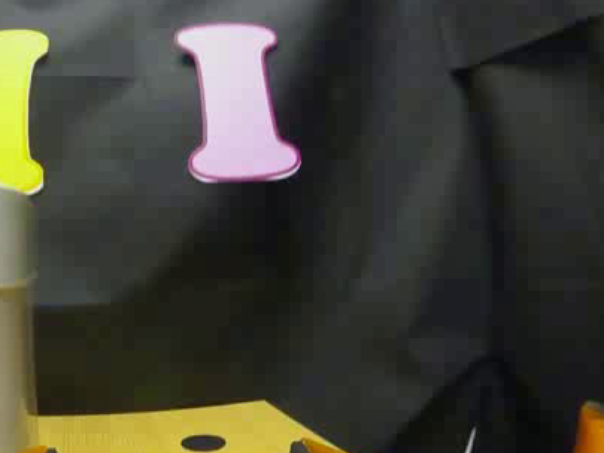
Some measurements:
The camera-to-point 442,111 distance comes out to 29.5 inches.
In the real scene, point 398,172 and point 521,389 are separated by 18.1 inches, point to point.
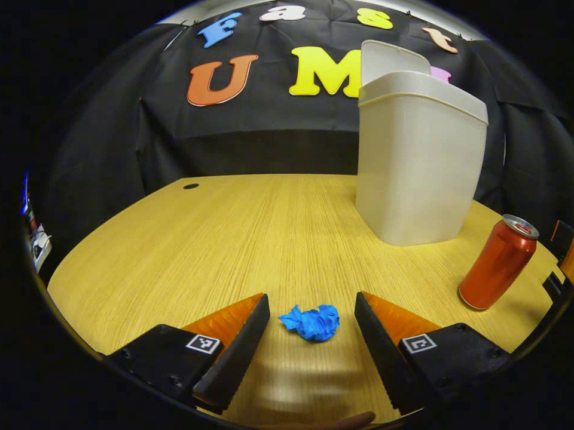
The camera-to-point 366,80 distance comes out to 11.4 inches.
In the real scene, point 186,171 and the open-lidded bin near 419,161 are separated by 31.8 inches, point to point.
